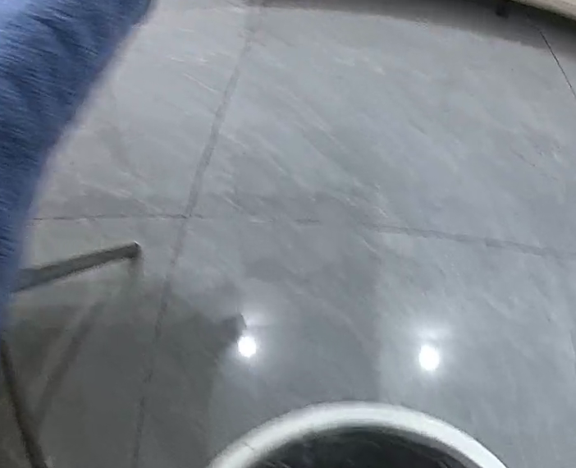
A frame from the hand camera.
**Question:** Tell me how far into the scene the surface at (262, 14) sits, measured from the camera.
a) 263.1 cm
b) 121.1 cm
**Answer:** b

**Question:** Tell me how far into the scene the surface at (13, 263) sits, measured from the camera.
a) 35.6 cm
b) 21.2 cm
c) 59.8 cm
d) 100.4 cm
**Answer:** b

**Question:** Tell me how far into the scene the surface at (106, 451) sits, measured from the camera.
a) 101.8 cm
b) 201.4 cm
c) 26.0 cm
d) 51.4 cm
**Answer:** d

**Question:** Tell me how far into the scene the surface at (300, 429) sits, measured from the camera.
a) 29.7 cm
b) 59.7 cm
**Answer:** a

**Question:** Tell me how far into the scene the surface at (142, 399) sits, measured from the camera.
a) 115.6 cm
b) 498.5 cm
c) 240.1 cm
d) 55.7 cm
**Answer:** d

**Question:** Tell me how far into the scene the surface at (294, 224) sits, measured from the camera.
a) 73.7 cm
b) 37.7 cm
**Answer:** a

